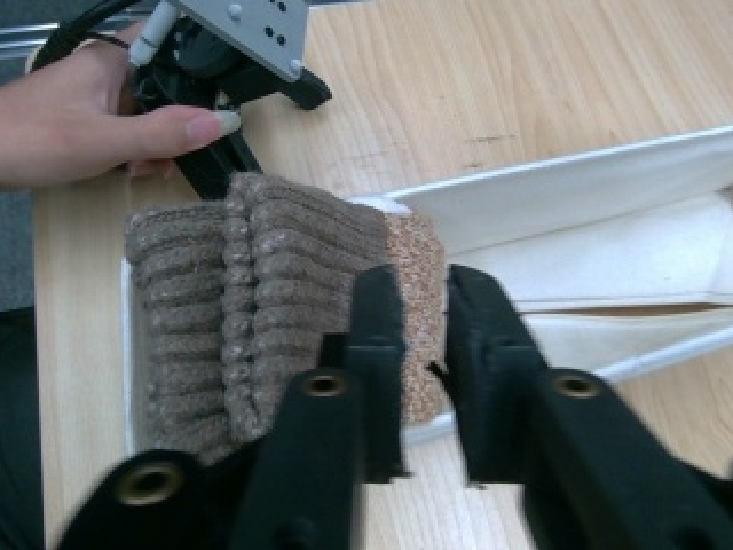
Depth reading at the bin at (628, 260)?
around 32.6 cm
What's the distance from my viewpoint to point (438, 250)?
around 21.2 cm
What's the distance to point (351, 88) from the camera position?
around 37.0 cm
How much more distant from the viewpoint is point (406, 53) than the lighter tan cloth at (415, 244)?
around 18.2 cm
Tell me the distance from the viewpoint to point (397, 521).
around 27.4 cm
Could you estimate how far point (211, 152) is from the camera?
around 25.7 cm
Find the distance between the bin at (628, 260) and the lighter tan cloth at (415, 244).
around 19.8 cm
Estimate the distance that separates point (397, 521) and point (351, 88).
around 29.3 cm
